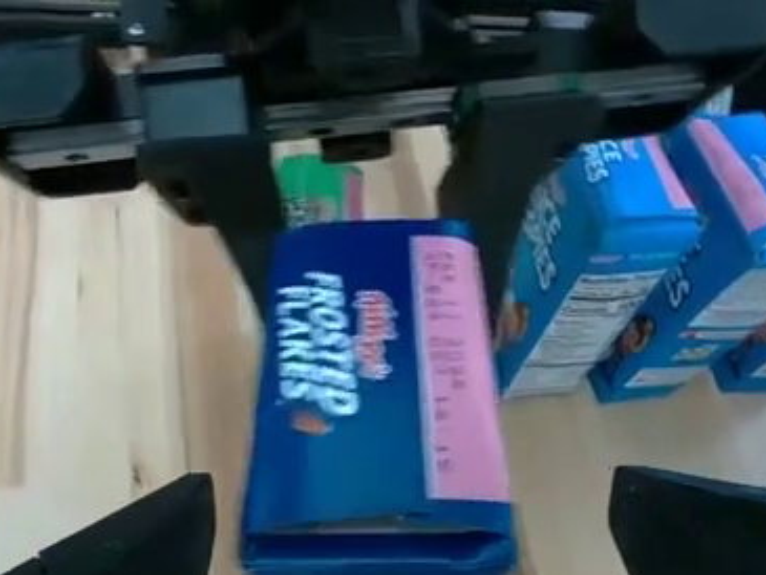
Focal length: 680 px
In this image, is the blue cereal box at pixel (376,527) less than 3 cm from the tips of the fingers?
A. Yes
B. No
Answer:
A. Yes
